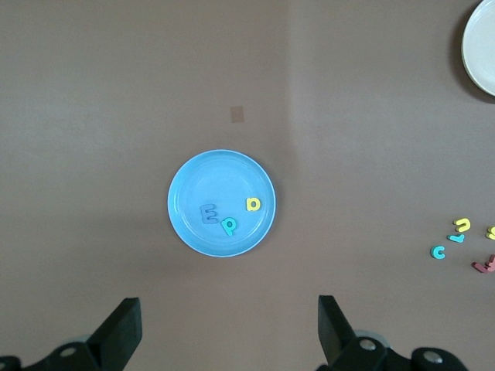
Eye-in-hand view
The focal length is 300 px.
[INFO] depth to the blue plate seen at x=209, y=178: 55.9 cm
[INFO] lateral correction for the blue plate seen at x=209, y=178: Left
